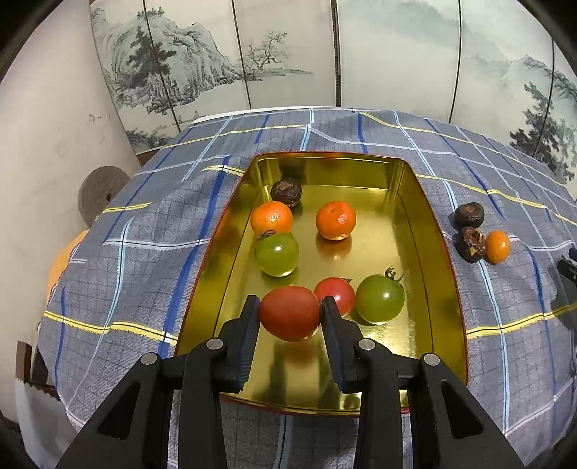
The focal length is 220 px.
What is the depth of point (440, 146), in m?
0.334
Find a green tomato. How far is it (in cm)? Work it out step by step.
Pixel: (275, 251)
Opposite edges: (276, 233), (277, 276)
Apparent span = sqrt((277 - 276)**2 + (276 - 233)**2) = 43 px
Physical span ~ 3.5 cm
Depth = focal length * physical span / apparent span = 220 * 3.5 / 43 = 17.9 cm
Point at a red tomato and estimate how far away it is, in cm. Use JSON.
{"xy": [335, 287], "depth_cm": 14.9}
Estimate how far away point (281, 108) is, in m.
0.498
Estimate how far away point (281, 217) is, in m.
0.195
